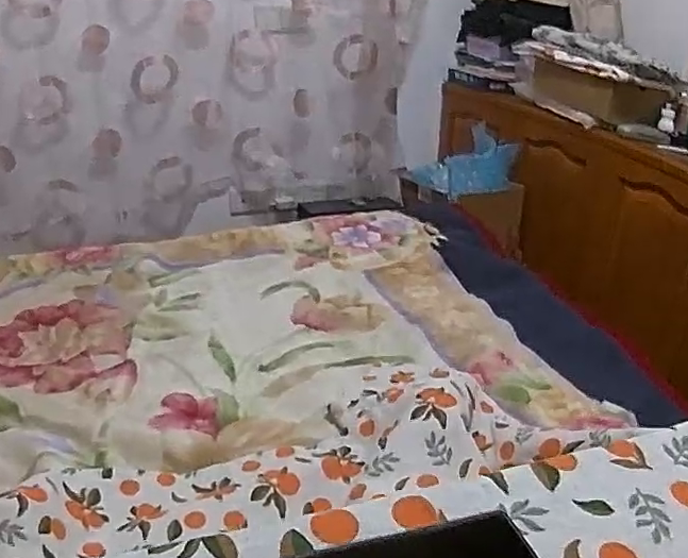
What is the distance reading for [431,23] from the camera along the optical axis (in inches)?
84.22

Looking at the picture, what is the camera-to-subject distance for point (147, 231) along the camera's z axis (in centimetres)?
200.8

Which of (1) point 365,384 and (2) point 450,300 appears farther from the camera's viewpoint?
(2) point 450,300

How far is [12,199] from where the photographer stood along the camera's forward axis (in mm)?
1774

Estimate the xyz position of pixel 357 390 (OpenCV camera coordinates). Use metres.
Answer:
(0.018, 0.146, 0.854)

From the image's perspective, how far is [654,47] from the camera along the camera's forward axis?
1848mm

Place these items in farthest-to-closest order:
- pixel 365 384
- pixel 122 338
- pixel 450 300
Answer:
pixel 450 300 → pixel 122 338 → pixel 365 384

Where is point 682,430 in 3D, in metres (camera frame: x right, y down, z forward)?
(0.212, 0.080, 0.360)

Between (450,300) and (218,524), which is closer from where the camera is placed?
(218,524)

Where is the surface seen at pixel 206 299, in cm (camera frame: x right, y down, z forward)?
(-23.0, 3.1, 109.1)

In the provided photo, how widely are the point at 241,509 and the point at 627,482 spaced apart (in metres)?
0.407

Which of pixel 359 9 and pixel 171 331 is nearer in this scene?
pixel 171 331

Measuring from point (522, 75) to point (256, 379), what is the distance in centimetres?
149.5

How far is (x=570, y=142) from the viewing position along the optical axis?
1748 millimetres

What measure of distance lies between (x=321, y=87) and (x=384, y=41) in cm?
26.1

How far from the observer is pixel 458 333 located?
1.017 meters

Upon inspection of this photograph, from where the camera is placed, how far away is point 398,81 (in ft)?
6.979

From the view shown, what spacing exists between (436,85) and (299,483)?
1872mm

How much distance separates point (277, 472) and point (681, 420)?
585mm

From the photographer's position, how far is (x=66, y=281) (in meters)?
1.132

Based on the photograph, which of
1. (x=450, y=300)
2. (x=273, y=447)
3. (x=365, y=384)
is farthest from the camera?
(x=450, y=300)

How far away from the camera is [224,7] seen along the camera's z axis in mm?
1838

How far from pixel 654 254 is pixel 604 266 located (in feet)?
0.585
